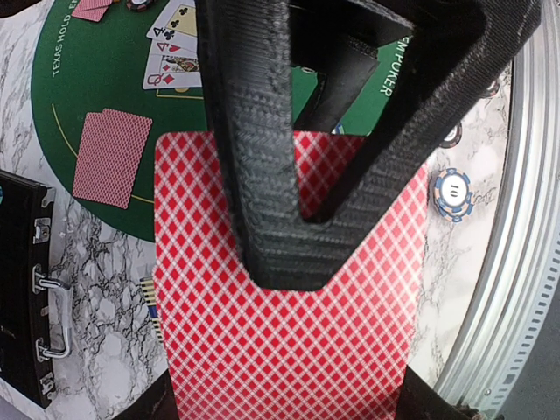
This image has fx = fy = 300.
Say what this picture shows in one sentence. A black gripper is at a red and white patterned playing card, with a green poker mat, more cards and some chips on a marbled surface behind it.
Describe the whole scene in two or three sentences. A poker game is laid out on a green Texas Hold'em mat, with some cards face up and others face down, on a white and grey marbled surface. A black gripper reaches in from the top, in front of a large red and white patterned card back. A black case with metal fittings sits on the left, and poker chips lie on the right.
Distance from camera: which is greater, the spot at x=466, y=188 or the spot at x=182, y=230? spot at x=466, y=188
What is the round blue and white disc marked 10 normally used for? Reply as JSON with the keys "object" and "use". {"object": "poker chip", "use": "placing bets in card games such as poker"}
